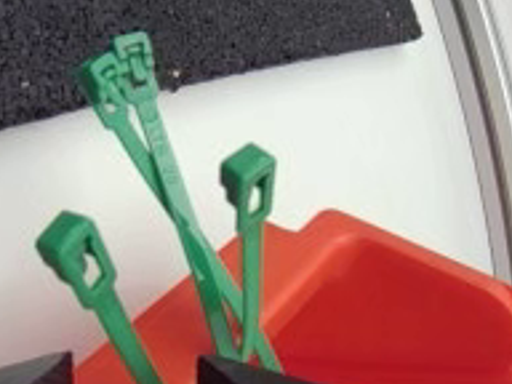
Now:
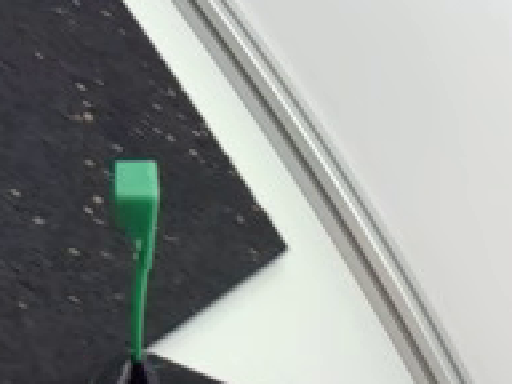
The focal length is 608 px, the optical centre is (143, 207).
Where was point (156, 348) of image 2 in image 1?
[257, 74]
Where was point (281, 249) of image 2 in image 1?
[416, 32]
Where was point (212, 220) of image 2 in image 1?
out of view
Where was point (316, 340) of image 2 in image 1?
[424, 165]
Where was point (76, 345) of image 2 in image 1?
[153, 10]
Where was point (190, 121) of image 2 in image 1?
out of view
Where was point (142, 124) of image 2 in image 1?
out of view
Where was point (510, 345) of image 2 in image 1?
out of view
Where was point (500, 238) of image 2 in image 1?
out of view
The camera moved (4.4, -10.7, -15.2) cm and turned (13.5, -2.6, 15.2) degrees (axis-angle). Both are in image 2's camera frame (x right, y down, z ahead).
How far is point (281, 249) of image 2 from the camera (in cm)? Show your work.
In image 1: (416, 32)
Lens distortion: too large to triangulate
Depth by eye ≈ 50.8 cm
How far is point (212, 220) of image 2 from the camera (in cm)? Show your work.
In image 1: out of view, so can't triangulate
Depth by eye ≈ 48.3 cm
